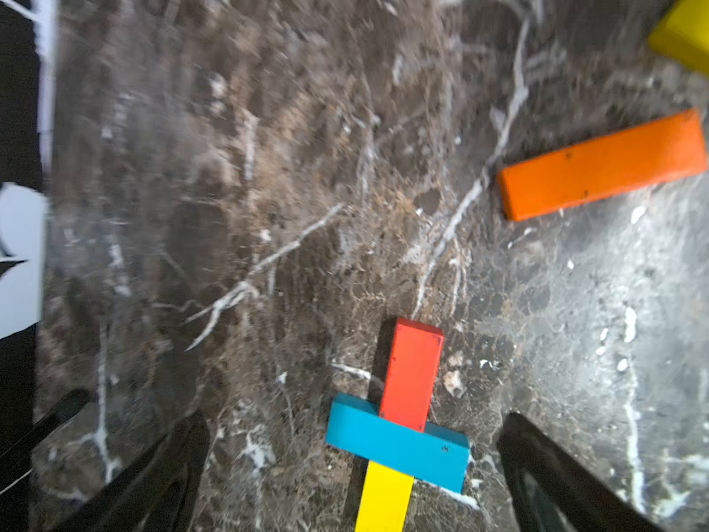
Is the TCP nearer the yellow block at column 385, row 497 or the orange block at column 657, row 152?
A. the orange block
B. the yellow block
Answer:
B. the yellow block
In the wrist cam view, is the marble up or down from where the gripper points, and by how much?
A. up 6 centimetres
B. down 6 centimetres
Answer:
A. up 6 centimetres
What's the distance from the claw tips to the red block at column 418, row 340?
A. 10 centimetres
B. 7 centimetres
C. 5 centimetres
Answer:
A. 10 centimetres
The marble is on the left or the right of the end effector?
A. left
B. right
Answer:
A. left
